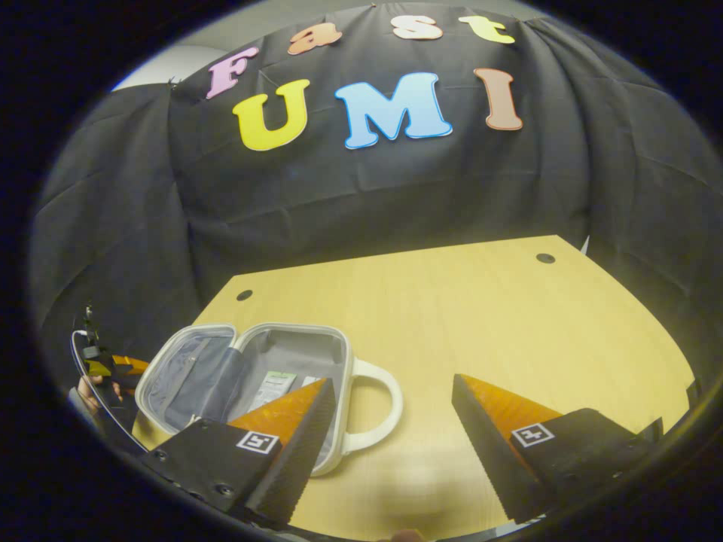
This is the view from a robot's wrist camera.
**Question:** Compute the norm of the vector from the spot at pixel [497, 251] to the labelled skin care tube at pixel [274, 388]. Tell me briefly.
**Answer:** Roughly 646 mm.

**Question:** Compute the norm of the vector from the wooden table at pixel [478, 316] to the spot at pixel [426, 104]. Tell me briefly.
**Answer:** Roughly 714 mm.

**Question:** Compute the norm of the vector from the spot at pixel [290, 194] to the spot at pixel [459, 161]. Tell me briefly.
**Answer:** Roughly 574 mm.

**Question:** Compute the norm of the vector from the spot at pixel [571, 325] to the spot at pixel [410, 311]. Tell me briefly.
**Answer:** Roughly 326 mm.

